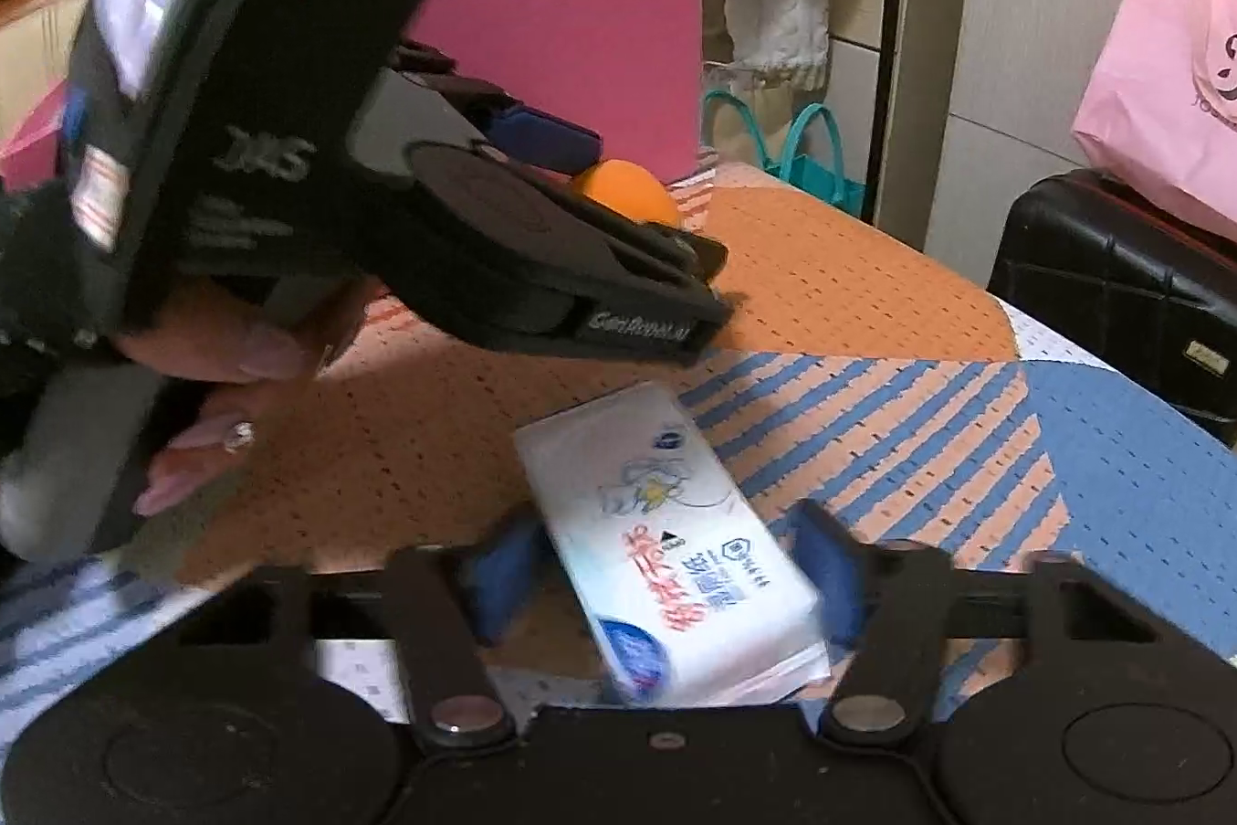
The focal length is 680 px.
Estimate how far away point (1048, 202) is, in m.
0.645
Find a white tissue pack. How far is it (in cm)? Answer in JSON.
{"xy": [699, 609], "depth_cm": 11.8}
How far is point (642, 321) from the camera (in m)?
0.141
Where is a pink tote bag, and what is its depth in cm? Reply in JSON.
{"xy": [1216, 102], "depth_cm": 48.9}
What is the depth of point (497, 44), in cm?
22.4
